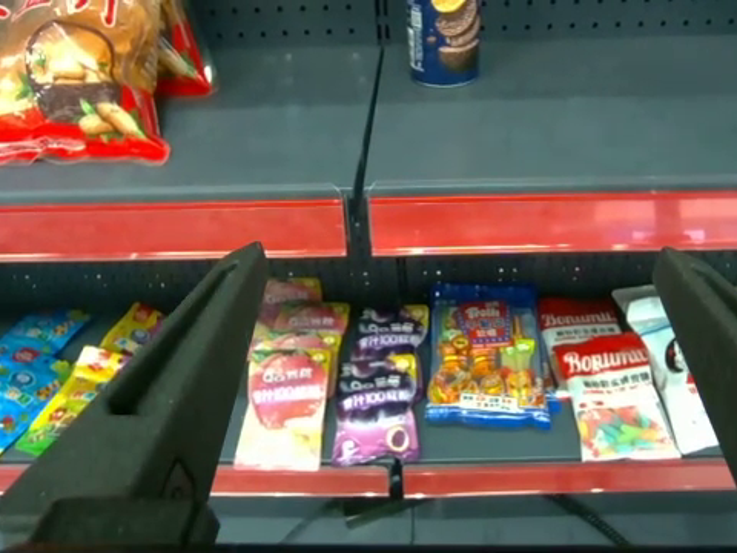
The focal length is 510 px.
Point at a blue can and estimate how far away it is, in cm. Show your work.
Position in the image: (455, 51)
Endpoints: (409, 43), (478, 43)
Size in pixels = 478 - 409 = 69 px
Actual size: about 6.2 cm
Depth = focal length * actual size / size in pixels = 510 * 6.2 / 69 = 45.8 cm
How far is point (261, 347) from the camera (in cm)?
71.2
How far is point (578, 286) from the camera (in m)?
0.800
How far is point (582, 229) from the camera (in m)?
0.342
